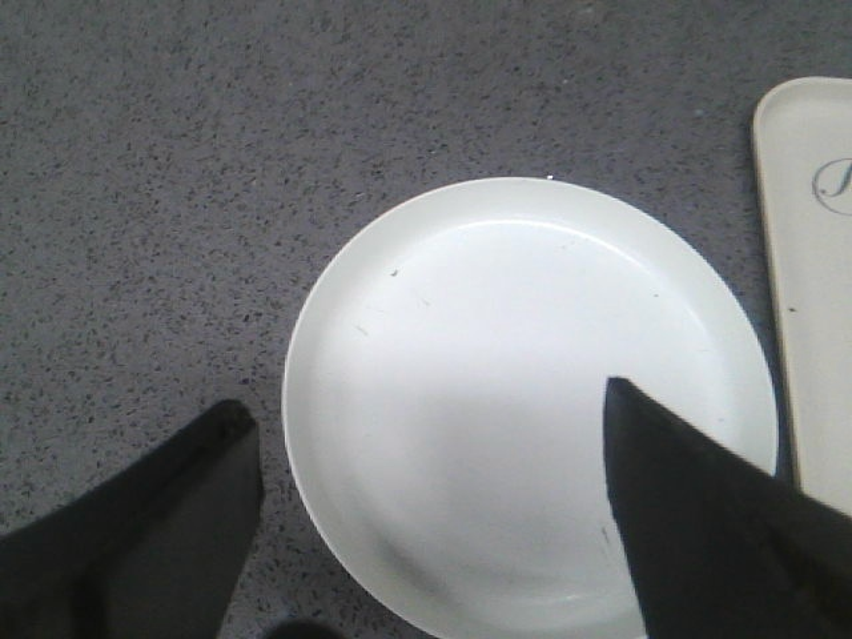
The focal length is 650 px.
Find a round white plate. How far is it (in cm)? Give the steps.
Location: (462, 336)
Edge pixels: (371, 592), (663, 226)
Apparent size = sqrt((663 - 371)^2 + (592 - 226)^2) = 468 px
Physical size: about 18.5 cm
Distance from the camera = focal length * physical size / apparent size = 650 * 18.5 / 468 = 25.7 cm
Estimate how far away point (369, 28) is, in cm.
35.5
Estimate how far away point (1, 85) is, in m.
0.344
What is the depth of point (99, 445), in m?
0.261
